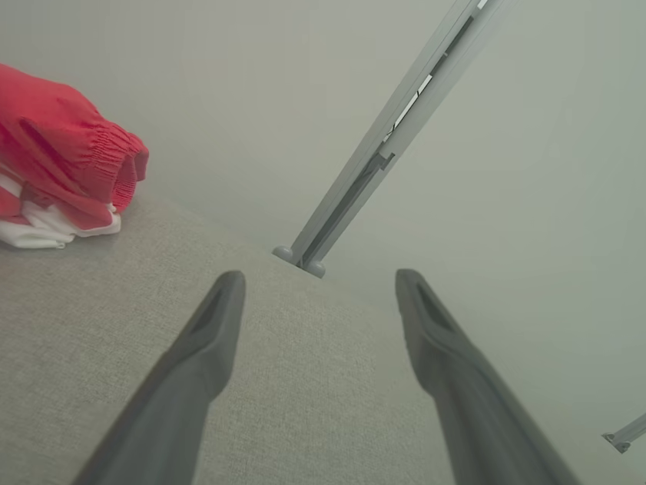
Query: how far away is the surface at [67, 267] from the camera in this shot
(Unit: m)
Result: Looks like 0.253 m.
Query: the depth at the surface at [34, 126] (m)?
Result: Approximately 0.201 m.
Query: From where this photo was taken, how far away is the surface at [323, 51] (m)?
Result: About 0.552 m.
